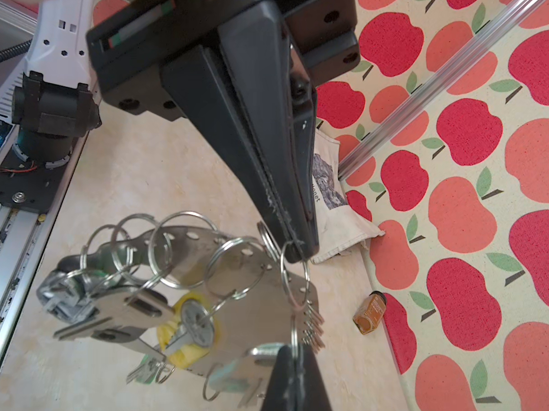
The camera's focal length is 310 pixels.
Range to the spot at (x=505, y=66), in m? 0.700
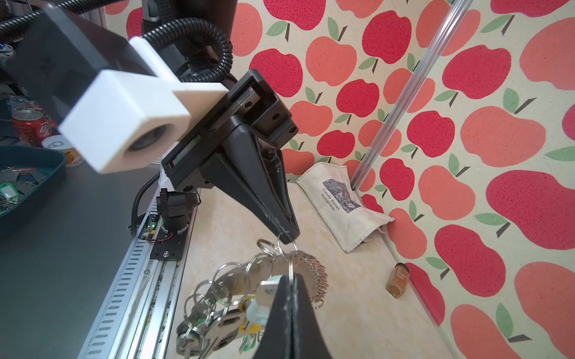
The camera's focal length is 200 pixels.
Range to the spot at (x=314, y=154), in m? 0.925
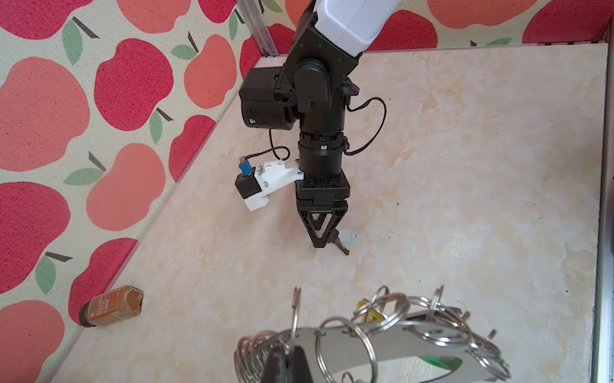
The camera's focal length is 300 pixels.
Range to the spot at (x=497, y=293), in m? 0.373
